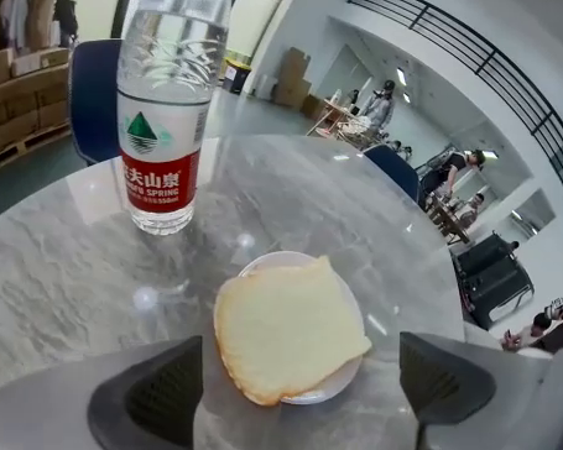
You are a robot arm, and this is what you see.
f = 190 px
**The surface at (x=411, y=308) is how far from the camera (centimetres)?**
25.5

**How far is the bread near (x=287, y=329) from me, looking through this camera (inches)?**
6.5

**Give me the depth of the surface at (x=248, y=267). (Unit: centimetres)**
19.7

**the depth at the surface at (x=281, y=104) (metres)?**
3.850

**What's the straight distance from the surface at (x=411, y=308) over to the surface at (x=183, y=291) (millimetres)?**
338

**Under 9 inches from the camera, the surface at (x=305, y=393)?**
yes

